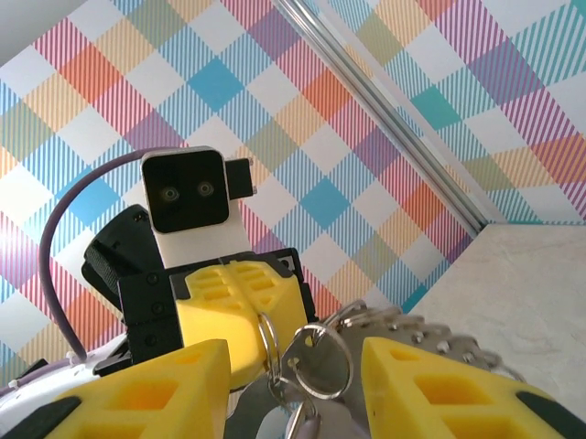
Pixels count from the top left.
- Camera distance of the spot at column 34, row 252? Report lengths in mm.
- 695 mm
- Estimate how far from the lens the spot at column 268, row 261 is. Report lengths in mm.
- 178 mm
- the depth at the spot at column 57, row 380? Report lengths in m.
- 0.33 m
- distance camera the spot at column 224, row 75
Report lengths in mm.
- 770 mm
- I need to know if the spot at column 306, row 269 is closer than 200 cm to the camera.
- yes
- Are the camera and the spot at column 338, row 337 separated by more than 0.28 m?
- no
